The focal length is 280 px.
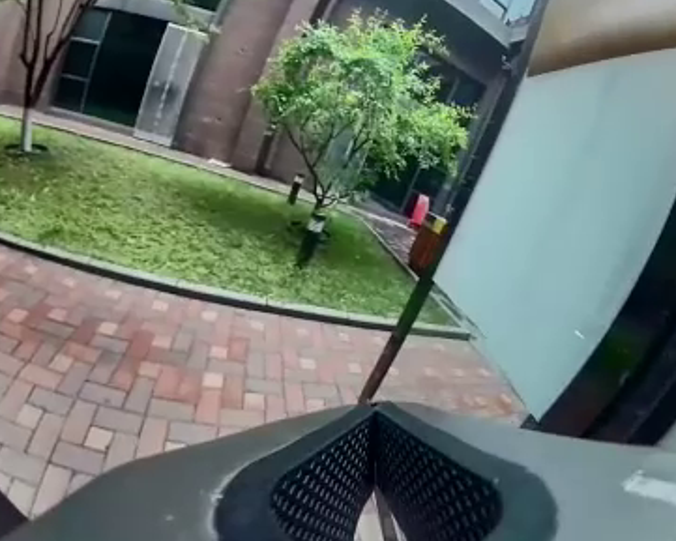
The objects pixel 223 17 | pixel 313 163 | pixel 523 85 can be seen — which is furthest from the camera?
pixel 223 17

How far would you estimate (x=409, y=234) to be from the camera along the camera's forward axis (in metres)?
6.02

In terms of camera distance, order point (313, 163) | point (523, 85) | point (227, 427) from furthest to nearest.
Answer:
point (313, 163)
point (227, 427)
point (523, 85)

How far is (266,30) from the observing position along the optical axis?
4.76 m

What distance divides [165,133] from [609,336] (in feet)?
24.00

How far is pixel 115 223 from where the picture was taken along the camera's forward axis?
1996mm

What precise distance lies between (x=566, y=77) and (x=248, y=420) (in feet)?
5.34

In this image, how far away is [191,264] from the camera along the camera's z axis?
1960 millimetres

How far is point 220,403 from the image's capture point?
1.13 meters

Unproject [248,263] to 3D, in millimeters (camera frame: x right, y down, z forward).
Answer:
(-742, -57, 2295)

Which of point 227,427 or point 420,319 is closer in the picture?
point 227,427

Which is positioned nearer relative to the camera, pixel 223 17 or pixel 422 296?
pixel 422 296

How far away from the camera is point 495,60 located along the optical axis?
17.776 ft

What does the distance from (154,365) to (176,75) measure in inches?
255.82

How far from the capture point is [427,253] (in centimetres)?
337.0

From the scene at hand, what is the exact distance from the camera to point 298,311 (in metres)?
1.91

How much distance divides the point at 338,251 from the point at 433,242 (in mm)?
1172

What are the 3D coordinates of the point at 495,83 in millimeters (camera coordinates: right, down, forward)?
(3952, -4781, 5639)

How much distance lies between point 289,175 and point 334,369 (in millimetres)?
5421

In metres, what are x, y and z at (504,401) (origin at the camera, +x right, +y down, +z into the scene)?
(1.153, 0.951, 1.710)

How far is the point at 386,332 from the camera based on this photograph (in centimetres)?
212.7

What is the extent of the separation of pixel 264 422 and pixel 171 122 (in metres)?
6.61

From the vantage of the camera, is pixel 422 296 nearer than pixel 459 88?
Yes
